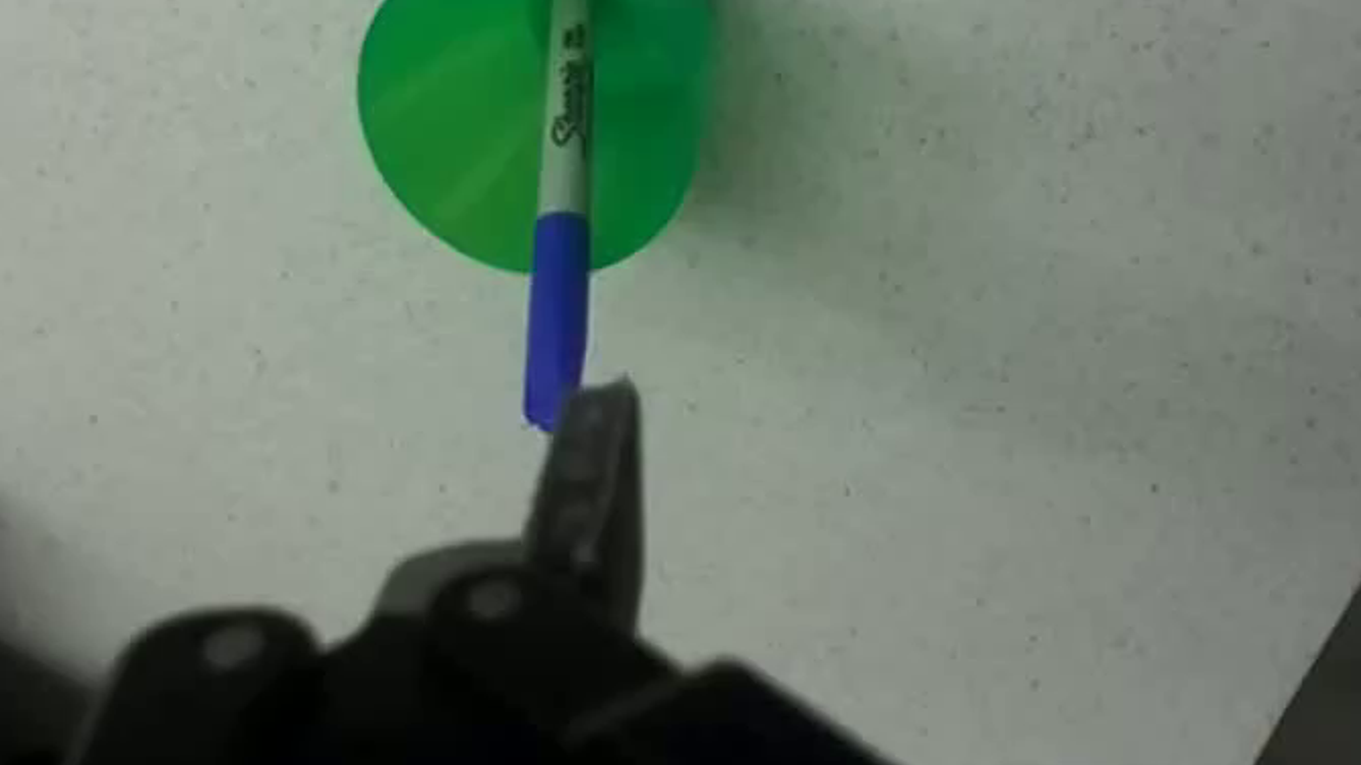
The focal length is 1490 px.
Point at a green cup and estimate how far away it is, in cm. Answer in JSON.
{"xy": [456, 41], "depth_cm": 32.7}
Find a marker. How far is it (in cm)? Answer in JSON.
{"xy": [556, 300], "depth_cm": 30.1}
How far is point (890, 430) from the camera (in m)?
0.44
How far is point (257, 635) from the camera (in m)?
0.11
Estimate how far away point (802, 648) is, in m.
0.49
